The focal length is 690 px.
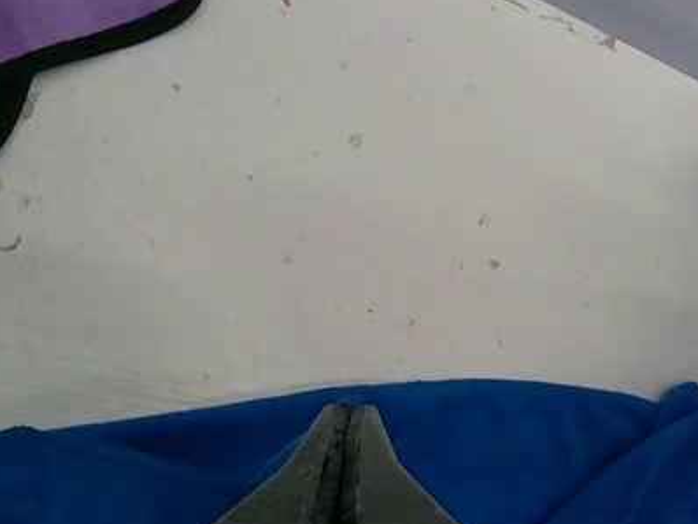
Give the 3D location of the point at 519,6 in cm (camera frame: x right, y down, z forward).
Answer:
(11.8, -17.5, 47.3)

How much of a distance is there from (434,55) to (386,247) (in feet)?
0.444

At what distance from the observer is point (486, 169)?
0.420m

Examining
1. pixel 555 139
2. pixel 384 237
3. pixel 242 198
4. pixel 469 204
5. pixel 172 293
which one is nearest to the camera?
pixel 172 293

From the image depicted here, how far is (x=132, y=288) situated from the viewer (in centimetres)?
31.5

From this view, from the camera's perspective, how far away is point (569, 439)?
37.7 cm

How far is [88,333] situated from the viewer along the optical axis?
30.2cm

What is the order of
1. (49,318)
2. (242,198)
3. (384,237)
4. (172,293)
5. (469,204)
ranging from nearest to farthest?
(49,318) → (172,293) → (242,198) → (384,237) → (469,204)

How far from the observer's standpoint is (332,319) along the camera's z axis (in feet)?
1.149

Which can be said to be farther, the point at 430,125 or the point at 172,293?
the point at 430,125

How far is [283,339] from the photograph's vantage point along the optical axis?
0.337 m

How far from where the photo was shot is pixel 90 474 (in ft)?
0.931

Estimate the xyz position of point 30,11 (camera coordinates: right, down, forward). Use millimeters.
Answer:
(-144, -113, 324)

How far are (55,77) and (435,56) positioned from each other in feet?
0.716

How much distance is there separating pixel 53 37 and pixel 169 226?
100mm

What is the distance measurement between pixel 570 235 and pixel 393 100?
14.2 centimetres

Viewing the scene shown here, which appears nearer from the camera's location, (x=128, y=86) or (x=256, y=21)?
(x=128, y=86)

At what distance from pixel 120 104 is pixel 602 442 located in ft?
1.042

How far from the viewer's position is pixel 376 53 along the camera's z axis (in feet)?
1.346

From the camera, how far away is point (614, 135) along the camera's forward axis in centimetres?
47.6

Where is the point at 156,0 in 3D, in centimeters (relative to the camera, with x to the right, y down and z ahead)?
(-9.5, -13.0, 35.3)

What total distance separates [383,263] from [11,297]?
179 mm

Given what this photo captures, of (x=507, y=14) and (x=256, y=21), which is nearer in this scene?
(x=256, y=21)
